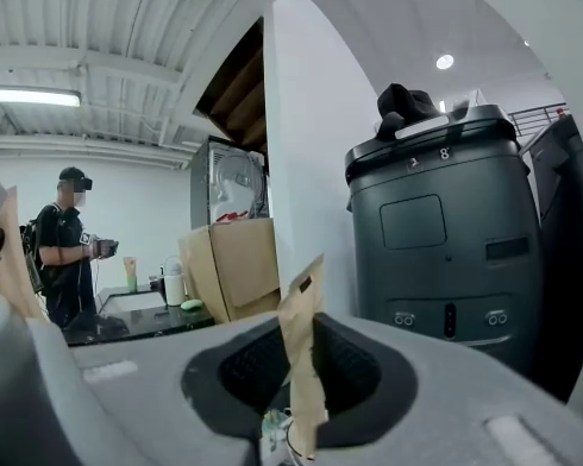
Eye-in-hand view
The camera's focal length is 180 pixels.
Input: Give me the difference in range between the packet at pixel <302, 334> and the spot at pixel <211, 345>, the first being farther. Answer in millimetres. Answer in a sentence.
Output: It's 32 mm farther away.
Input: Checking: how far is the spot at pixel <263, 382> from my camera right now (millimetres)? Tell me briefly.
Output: Depth: 74 mm.
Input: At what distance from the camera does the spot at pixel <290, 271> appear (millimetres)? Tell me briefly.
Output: Estimated at 596 mm.
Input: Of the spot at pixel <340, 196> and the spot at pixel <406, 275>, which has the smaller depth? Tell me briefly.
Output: The spot at pixel <406, 275>, by the look of it.
